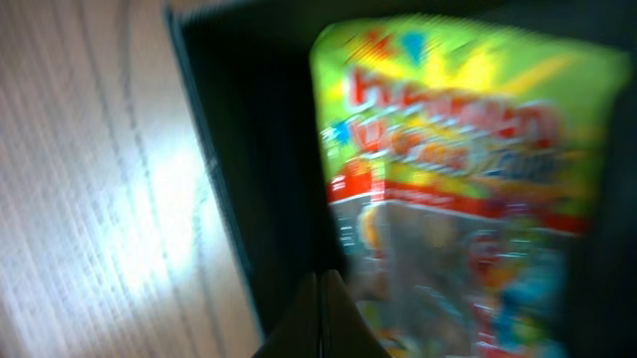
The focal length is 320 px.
I want to know how far the surface at 131,321 is from the camera. Answer in m. No need to be exact. Use a full sentence.
Seen from the camera, the surface at 131,321 lies at a depth of 0.18 m.
Looking at this photo, what's the depth of the surface at 414,59 (m)? No need to be exact. Use a full sentence.
The surface at 414,59 appears at a camera distance of 0.14 m.
From where this photo was taken, how far away is the surface at 38,204 (m)? No need to be exact. Use a full sentence.
From the viewpoint of this photo, the surface at 38,204 is 0.18 m away.
At what distance from the camera does the surface at 348,331 appear (m)? No need to be exact. Use a full sentence.
The picture puts the surface at 348,331 at a depth of 0.06 m.
I'm wondering how far the surface at 38,204 is from the surface at 348,331. Answer in m. No need to be exact. Use a full sentence.
The surface at 38,204 lies at a distance from the surface at 348,331 of about 0.20 m.
depth of the surface at 465,45
Answer in m. No need to be exact. Use a full sentence.
The distance from the camera to the surface at 465,45 is 0.14 m.
0.2 m — is the surface at 433,207 closer than that to the camera?
yes
Give me the depth of the surface at 518,334. Answer in m. No need to be exact. Use a full sentence.
Relative to the camera, the surface at 518,334 sits at a depth of 0.15 m.
